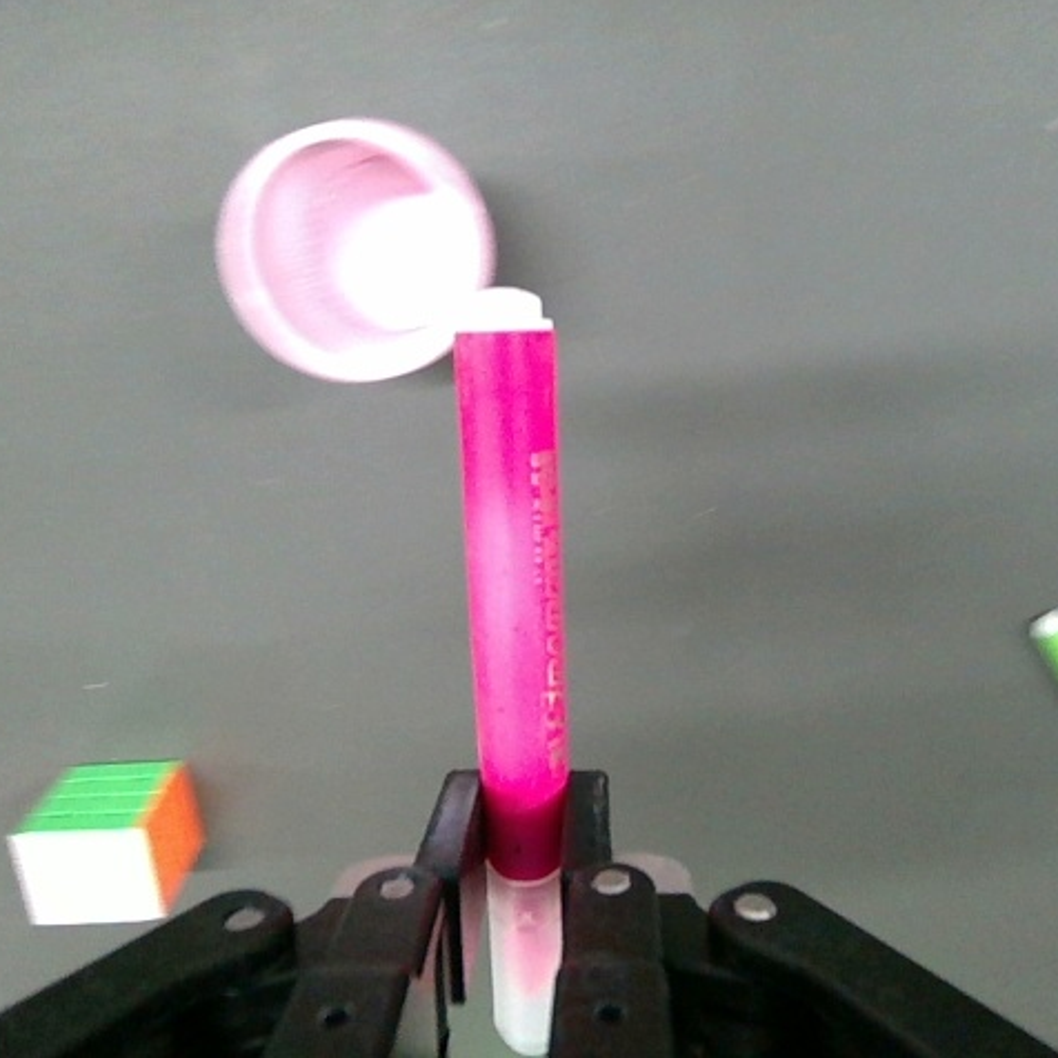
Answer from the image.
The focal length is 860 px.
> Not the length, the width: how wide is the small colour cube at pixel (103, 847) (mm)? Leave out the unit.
100
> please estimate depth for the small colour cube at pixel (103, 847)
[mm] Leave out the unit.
439
